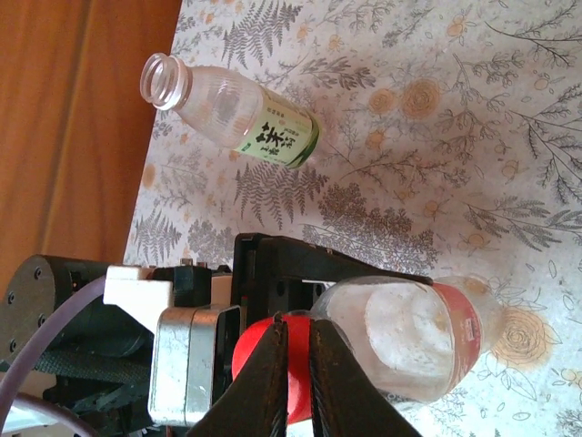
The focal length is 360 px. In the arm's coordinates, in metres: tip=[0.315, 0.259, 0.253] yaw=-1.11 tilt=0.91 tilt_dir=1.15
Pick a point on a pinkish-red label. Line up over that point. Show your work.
Pinkish-red label: at (466, 323)
Spot straight below the gripper: (411, 319)
Offset right in the image ≈ 0.015 m
Offset up in the image ≈ -0.004 m
Image right, in the arm's axes = (cos(yaw), sin(yaw)) = (cos(-1.11), sin(-1.11)) = (0.445, -0.896)
Image up, in the arm's axes = (-sin(yaw), cos(yaw)) = (0.896, 0.445)
Move = offset right × image right + offset up × image up = 0.015 × (0.445, -0.896) + (-0.004) × (0.896, 0.445) = (0.003, -0.015) m
New position = tip + move = (0.315, 0.259) + (0.003, -0.015) = (0.318, 0.244) m
Distance to move = √(0.003² + (-0.015)²) = 0.015 m
Lined up already (within 0.02 m)? 0.015 < 0.02, so yes
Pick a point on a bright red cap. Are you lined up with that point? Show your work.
Bright red cap: at (297, 323)
Spot straight below the gripper: (411, 319)
Offset right in the image ≈ -0.007 m
Offset up in the image ≈ 0.004 m
Image right, in the arm's axes = (cos(yaw), sin(yaw)) = (cos(-1.11), sin(-1.11)) = (0.445, -0.896)
Image up, in the arm's axes = (-sin(yaw), cos(yaw)) = (0.896, 0.445)
Move = offset right × image right + offset up × image up = -0.007 × (0.445, -0.896) + 0.004 × (0.896, 0.445) = (0.000, 0.008) m
New position = tip + move = (0.315, 0.259) + (0.000, 0.008) = (0.315, 0.267) m
Distance to move = √(0.000² + 0.008²) = 0.008 m
Lined up (within 0.02 m)? 0.008 < 0.02, so yes
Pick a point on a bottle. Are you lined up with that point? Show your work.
Bottle: at (247, 118)
Spot straight below the gripper: (411, 319)
Offset right in the image ≈ -0.145 m
Offset up in the image ≈ 0.156 m
Image right, in the arm's axes = (cos(yaw), sin(yaw)) = (cos(-1.11), sin(-1.11)) = (0.445, -0.896)
Image up, in the arm's axes = (-sin(yaw), cos(yaw)) = (0.896, 0.445)
Move = offset right × image right + offset up × image up = -0.145 × (0.445, -0.896) + 0.156 × (0.896, 0.445) = (0.075, 0.199) m
New position = tip + move = (0.315, 0.259) + (0.075, 0.199) = (0.390, 0.458) m
Distance to move = √(0.075² + 0.199²) = 0.213 m
Lined up (within 0.02 m)? 0.213 ≥ 0.02, so no
